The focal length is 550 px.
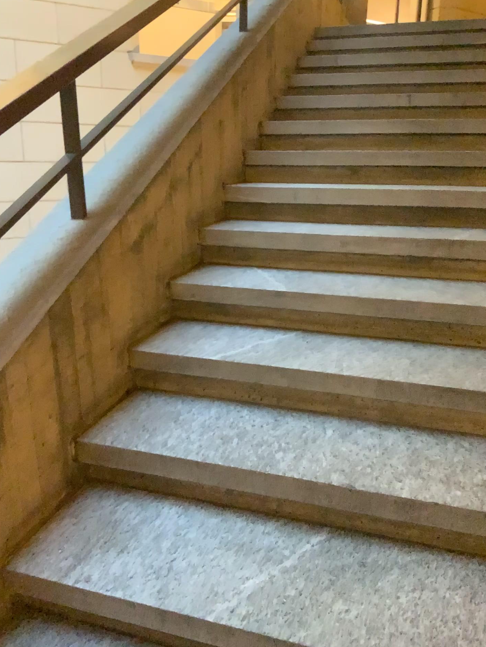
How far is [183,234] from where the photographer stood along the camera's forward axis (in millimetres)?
2130

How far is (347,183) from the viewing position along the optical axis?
2535 mm

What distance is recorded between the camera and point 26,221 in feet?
5.35

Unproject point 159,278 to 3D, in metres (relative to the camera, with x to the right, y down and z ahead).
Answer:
(-0.30, -0.16, 1.96)

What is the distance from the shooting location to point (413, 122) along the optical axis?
2944mm

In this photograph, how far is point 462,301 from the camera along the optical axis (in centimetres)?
178

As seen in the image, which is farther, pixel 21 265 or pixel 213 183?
pixel 213 183

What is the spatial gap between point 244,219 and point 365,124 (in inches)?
40.4

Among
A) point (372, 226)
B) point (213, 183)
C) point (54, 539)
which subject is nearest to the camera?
point (54, 539)

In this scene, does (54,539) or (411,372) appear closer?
(54,539)

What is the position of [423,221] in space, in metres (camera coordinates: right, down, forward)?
(0.74, -0.42, 2.24)

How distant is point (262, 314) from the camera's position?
1.95 metres

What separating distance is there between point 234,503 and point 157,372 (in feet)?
1.71

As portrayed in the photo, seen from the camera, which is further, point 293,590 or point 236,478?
point 236,478

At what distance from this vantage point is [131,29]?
1703mm

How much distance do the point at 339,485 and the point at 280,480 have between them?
0.47 feet

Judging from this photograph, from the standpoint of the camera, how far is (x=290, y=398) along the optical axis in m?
1.65

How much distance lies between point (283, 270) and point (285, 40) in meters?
2.05

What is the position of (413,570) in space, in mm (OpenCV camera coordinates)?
(383, 555, 1239)

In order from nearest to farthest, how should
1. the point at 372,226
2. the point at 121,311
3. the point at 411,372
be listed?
the point at 411,372
the point at 121,311
the point at 372,226

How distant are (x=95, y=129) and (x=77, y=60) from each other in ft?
0.73

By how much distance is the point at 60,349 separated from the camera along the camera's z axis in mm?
1415

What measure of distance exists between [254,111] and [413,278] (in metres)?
1.44
